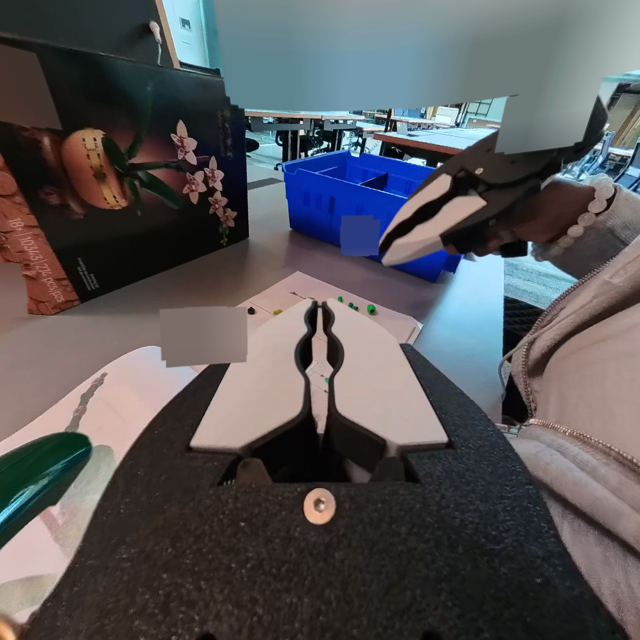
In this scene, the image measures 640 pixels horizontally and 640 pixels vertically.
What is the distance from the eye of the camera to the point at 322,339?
0.264 meters

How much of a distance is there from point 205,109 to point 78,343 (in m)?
0.264

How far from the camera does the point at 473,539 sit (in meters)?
0.045

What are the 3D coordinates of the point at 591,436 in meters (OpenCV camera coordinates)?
(0.132, 0.056, 0.130)

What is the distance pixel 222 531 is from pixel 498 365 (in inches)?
11.41

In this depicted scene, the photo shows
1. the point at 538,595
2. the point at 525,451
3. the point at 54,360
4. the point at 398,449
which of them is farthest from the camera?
the point at 54,360

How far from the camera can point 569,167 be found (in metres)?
3.987

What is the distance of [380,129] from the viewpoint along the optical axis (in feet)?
13.084

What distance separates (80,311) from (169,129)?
0.645 feet

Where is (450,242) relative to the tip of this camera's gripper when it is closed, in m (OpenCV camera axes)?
(0.110, -0.057, 0.083)

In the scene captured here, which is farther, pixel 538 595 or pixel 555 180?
pixel 555 180

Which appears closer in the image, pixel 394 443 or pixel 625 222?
pixel 394 443

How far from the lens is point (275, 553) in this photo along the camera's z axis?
0.044 m

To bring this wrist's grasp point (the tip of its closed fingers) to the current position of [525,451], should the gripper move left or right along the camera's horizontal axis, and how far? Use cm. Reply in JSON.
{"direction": "right", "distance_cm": 11.4}

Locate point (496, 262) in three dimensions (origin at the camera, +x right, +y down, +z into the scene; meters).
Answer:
(0.308, -0.099, 0.467)

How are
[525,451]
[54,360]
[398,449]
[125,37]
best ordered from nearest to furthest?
[398,449], [525,451], [54,360], [125,37]

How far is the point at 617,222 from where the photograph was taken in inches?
8.60

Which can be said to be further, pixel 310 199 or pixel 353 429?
pixel 310 199

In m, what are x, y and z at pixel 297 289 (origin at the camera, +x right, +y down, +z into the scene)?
(-0.028, -0.037, 0.329)

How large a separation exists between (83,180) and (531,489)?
13.14 inches

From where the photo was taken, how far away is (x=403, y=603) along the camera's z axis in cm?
3.9

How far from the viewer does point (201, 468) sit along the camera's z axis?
0.060m

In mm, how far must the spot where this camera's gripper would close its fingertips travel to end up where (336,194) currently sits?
296

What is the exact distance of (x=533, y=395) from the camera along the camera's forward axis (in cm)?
22.0

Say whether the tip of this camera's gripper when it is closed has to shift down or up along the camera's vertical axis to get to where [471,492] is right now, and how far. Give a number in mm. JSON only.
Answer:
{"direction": "down", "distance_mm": 44}

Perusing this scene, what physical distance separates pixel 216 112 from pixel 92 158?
0.141 metres

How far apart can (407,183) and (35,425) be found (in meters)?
0.581
